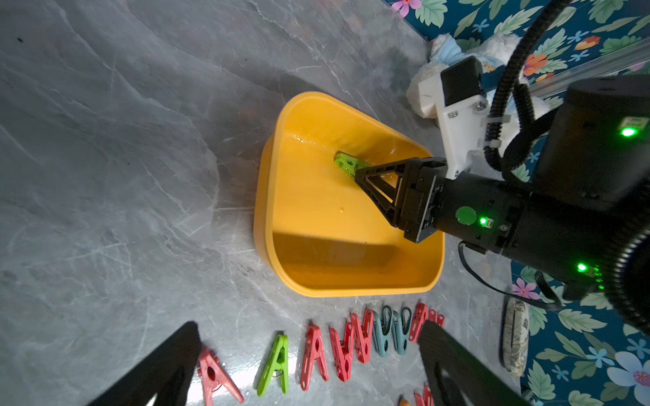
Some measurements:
lateral correction for the storage box at (267, 224):
3.2 cm to the left.
alignment offset from the tool axis to the green clothespin at (346, 164):
3.7 cm to the right, 0.5 cm up.
distance camera to the green clothespin at (346, 164):
27.0 cm.
TCP approach offset of the storage box at (267, 224):
6.9 cm.
tool-frame up/down offset to the storage box at (267, 224):
0.6 cm up.
